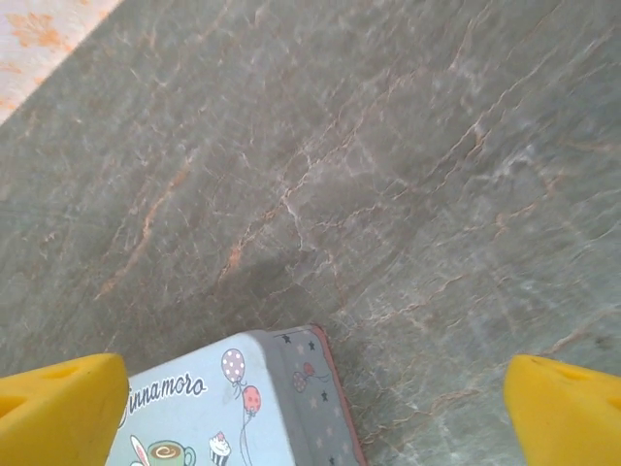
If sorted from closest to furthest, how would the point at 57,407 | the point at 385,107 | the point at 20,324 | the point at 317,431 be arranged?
the point at 57,407, the point at 317,431, the point at 385,107, the point at 20,324

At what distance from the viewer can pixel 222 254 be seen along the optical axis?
0.310m

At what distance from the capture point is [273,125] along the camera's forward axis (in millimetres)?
302

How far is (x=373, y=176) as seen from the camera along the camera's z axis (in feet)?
0.840

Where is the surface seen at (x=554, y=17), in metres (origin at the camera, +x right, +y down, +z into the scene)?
(0.137, -0.121, 0.215)

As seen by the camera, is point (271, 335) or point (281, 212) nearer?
point (271, 335)

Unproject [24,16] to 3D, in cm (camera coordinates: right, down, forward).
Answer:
(-33.0, -24.2, 42.9)

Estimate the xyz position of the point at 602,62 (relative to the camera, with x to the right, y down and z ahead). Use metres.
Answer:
(0.154, -0.089, 0.201)

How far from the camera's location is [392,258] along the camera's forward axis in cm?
24.3

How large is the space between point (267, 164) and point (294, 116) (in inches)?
1.69

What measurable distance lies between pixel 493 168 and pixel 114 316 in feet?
1.161

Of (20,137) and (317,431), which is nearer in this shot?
(317,431)

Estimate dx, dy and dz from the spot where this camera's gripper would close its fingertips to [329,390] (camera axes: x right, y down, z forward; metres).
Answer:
(0.009, 0.064, 0.139)

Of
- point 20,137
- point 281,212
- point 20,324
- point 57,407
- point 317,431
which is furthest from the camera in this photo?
point 20,137

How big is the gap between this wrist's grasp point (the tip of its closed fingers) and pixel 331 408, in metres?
0.151

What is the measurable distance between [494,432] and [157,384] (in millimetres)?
192

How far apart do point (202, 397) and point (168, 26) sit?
0.359m

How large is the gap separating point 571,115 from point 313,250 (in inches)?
6.83

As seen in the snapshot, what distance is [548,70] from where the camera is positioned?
0.213 meters

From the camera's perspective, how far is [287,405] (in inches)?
7.48

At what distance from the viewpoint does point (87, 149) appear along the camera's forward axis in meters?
0.424

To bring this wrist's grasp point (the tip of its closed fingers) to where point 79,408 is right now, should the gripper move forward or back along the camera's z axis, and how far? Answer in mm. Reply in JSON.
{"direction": "back", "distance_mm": 18}

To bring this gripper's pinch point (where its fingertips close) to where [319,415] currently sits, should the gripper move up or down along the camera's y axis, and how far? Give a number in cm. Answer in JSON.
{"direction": "down", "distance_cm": 6.8}

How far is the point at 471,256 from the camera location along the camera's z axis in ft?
0.723

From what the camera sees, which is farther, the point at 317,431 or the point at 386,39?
the point at 386,39

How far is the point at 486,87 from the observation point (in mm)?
228

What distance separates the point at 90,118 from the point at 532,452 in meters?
0.494
